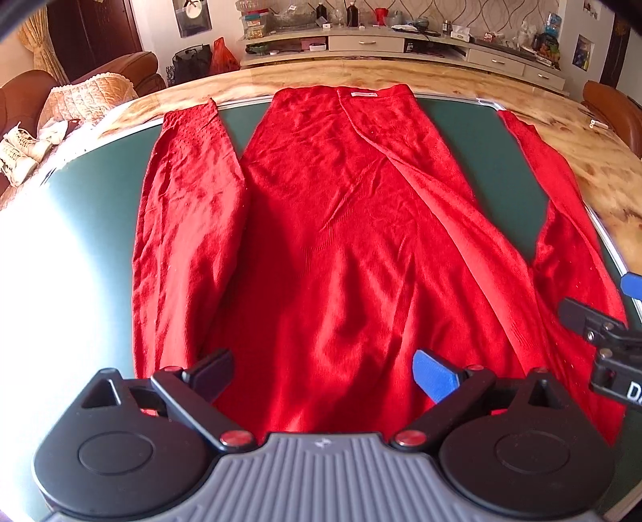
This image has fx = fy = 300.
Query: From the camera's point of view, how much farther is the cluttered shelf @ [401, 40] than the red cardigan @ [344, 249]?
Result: Approximately 1.125 m.
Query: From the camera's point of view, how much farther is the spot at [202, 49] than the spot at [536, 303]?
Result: Approximately 1.238 m.
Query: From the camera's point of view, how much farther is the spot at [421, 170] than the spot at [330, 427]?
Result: Approximately 0.115 m.
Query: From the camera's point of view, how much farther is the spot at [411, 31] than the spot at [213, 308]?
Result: Approximately 1.148 m.
